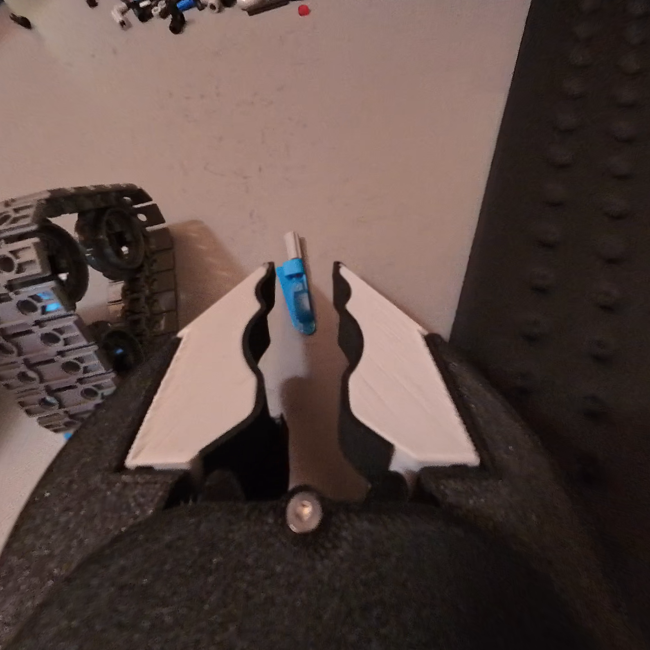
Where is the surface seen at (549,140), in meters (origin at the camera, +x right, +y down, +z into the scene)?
(0.107, -0.091, 0.159)

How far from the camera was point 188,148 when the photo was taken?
0.649ft

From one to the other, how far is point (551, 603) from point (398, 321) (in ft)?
0.217

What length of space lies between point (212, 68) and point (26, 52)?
0.168 metres

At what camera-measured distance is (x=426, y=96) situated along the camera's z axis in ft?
0.637

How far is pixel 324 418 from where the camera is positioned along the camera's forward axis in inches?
5.97

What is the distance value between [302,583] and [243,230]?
165mm

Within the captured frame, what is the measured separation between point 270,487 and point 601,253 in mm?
170

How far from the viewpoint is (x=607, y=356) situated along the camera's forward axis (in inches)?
5.19

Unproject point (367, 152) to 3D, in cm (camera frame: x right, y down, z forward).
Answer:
(2.3, -10.3, 18.7)

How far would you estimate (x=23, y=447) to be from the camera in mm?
157

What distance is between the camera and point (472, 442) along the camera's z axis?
0.070 meters

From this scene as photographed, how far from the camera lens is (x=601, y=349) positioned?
13.3 cm

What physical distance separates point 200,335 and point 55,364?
6.0cm

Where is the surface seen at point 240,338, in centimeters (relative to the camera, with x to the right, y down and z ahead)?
(-2.4, 0.3, 9.2)

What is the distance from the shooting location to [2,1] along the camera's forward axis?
25.5 cm

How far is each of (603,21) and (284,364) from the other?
251mm

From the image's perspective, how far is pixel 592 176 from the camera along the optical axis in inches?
5.95
